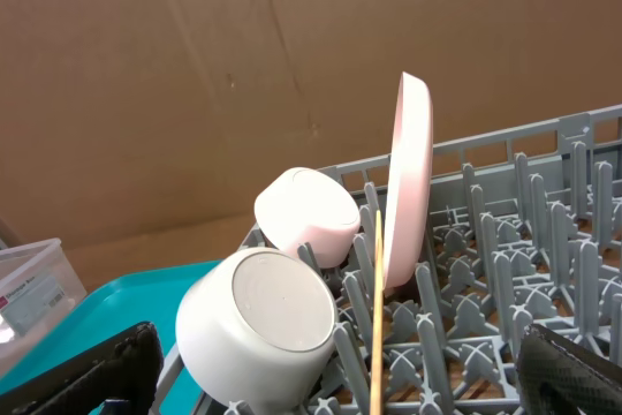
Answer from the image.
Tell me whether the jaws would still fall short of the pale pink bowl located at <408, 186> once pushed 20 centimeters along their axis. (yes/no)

No.

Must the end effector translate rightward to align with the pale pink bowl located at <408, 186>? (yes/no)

Yes.

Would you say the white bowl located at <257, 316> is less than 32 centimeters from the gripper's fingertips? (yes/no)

Yes.

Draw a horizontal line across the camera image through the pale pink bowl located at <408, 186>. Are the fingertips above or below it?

Below.

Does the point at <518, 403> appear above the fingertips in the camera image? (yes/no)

No.

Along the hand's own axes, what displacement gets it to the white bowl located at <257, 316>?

5.1 centimeters to the left, 9.0 centimeters down, 11.4 centimeters forward.

